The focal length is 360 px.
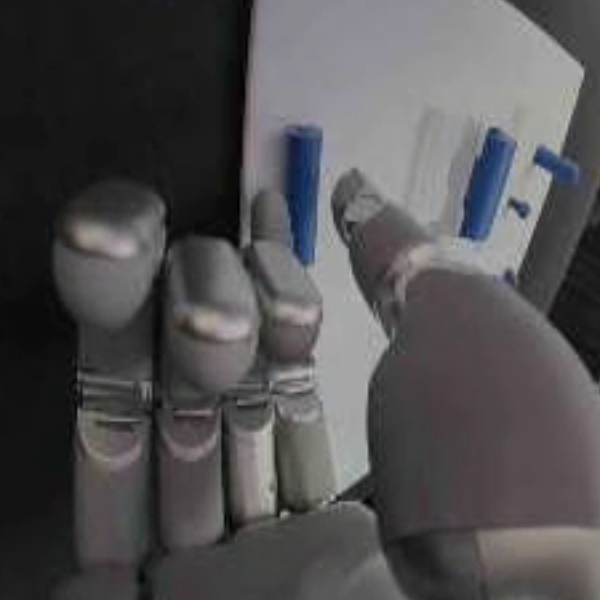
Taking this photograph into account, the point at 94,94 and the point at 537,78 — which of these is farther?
the point at 537,78

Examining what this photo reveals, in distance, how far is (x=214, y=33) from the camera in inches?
4.60

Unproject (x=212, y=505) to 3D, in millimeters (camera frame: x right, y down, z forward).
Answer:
(-24, 44, 90)

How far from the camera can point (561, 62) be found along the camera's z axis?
24.2cm

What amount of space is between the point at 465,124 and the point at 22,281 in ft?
0.804

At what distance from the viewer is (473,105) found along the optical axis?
0.654 feet

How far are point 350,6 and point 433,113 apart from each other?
0.254 feet

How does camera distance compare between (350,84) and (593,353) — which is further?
(593,353)

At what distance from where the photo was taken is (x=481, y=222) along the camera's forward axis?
0.219 m

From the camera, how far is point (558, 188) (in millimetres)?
382

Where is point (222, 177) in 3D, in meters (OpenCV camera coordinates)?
(-0.032, -0.041, 0.145)

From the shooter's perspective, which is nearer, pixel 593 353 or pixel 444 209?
pixel 444 209

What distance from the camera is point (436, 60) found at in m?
0.169

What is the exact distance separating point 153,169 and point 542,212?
44.2 cm

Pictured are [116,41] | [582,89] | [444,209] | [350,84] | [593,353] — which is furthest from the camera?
[593,353]

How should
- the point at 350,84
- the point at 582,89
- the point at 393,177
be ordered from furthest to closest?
the point at 582,89
the point at 393,177
the point at 350,84

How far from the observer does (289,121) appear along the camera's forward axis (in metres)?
0.144

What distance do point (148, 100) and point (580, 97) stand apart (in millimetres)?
441

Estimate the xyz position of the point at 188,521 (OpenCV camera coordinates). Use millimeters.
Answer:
(-31, 47, 88)

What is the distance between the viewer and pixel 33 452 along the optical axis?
0.149 metres

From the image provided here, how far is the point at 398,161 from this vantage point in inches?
7.39

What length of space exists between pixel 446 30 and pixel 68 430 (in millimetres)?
258

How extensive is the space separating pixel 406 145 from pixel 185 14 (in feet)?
0.416
